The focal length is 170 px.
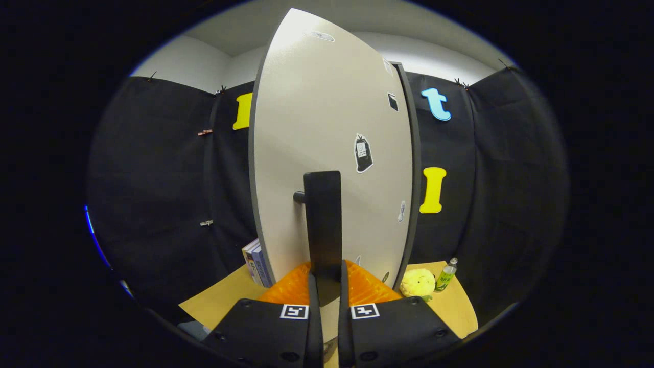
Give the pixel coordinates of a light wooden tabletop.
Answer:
[457, 306]

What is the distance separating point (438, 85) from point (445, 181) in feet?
2.303

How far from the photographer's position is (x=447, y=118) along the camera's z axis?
710 mm

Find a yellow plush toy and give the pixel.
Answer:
(417, 282)

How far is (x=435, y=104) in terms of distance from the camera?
0.711 meters

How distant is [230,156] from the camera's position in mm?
865

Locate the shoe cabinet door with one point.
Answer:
(332, 128)

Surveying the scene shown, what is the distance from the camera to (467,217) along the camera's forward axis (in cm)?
74.3

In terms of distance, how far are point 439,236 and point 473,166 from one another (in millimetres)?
523

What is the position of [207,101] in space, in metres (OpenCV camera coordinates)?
(-0.891, -0.733, 0.784)

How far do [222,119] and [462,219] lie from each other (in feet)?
5.509

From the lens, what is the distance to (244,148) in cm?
85.8

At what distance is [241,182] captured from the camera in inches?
34.41

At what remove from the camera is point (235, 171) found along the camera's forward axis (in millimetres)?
870

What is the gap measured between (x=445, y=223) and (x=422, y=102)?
0.814 metres

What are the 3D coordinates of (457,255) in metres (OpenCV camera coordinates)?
(0.790, 0.464, 0.752)

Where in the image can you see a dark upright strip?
(415, 168)

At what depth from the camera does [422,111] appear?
74.7 cm

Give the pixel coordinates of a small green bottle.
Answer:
(446, 276)
